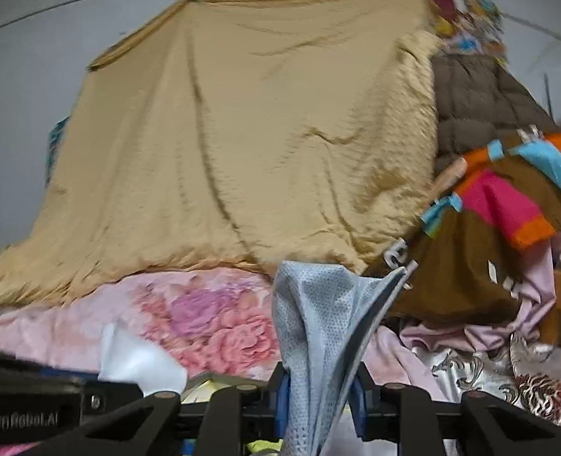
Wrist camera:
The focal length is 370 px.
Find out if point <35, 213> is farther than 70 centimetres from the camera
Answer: Yes
